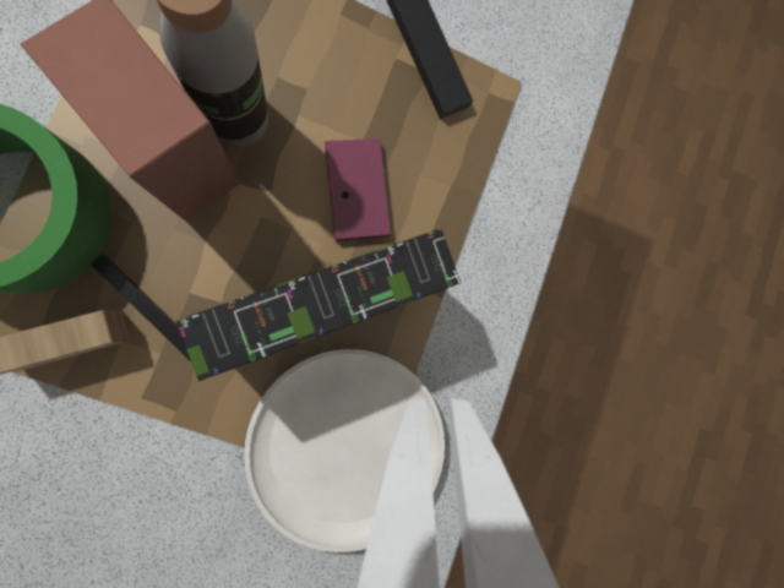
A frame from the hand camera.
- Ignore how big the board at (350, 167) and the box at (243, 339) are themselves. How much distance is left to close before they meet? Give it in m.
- 0.013 metres
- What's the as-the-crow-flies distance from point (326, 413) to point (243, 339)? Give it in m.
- 0.115 metres
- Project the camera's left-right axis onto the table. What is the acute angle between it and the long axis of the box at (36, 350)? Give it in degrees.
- 16°
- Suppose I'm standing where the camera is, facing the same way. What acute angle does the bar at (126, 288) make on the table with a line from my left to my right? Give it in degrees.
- 46°
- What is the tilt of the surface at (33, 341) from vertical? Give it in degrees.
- 90°
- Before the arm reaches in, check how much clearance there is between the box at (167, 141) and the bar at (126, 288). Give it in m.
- 0.050 metres
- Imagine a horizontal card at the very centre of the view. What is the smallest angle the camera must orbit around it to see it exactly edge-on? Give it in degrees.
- 79°
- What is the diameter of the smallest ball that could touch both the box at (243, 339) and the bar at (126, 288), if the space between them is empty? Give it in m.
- 0.009 metres
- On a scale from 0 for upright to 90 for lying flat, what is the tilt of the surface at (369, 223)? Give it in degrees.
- 90°
